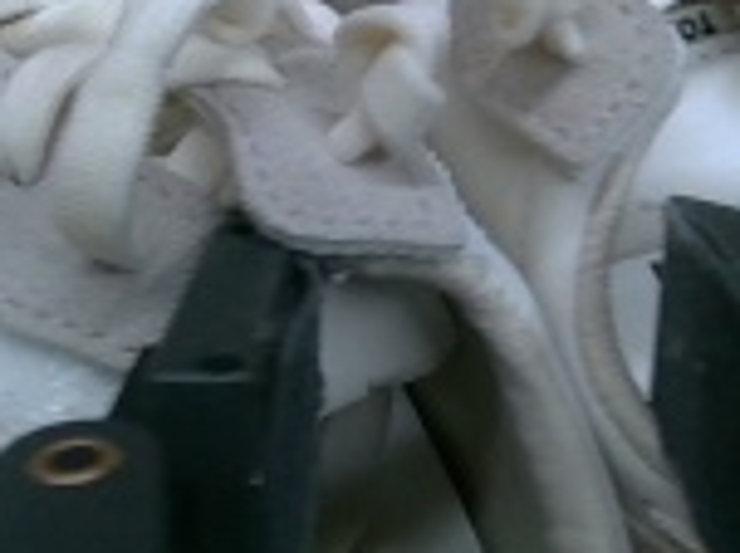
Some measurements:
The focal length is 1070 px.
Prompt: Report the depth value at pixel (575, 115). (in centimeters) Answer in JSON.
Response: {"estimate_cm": 8.9}

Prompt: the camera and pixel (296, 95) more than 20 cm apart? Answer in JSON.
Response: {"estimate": false}

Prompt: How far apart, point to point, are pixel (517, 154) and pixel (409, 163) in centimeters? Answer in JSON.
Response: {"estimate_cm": 0.9}

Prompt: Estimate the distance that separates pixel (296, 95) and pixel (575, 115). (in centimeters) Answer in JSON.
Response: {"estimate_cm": 2.5}

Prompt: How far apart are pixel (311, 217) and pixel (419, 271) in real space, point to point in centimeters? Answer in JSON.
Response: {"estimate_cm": 1.1}

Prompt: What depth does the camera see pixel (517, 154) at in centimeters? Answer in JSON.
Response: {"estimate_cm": 9.2}

